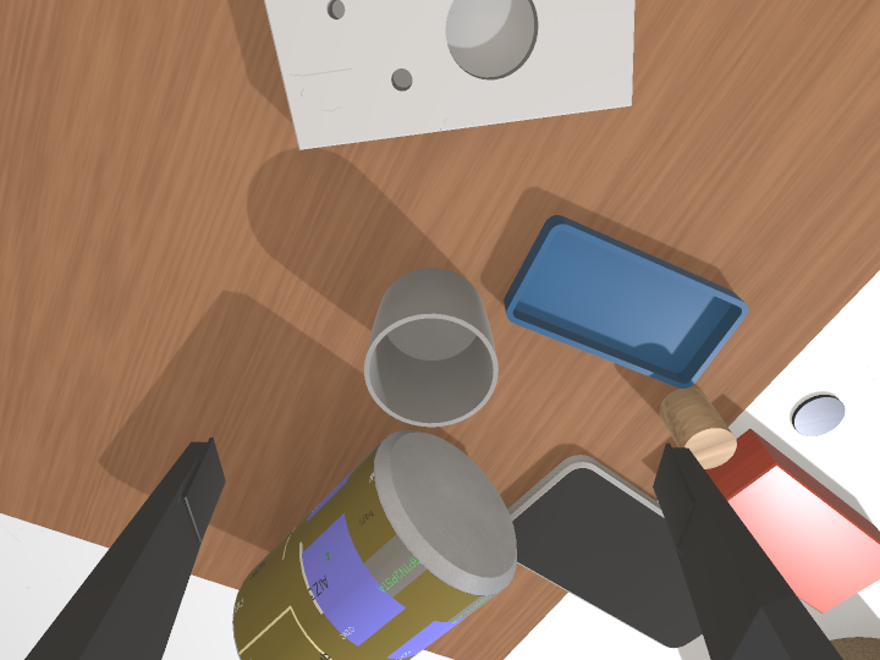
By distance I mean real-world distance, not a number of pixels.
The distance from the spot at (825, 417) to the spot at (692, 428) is 77 millimetres.
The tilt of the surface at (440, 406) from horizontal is 89°.
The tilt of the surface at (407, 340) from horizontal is 0°.
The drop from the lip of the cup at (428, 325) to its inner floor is 40 millimetres.
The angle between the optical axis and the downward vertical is 29°.
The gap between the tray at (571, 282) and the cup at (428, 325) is 7 millimetres.
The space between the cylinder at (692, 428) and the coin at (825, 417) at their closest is 40 millimetres.
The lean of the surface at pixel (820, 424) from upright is 90°.
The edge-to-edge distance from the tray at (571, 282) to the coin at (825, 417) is 58 millimetres.
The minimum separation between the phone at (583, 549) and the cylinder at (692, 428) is 34 millimetres.
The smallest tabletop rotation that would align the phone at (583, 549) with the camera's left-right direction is 38°.
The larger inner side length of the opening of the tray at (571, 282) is 81 millimetres.
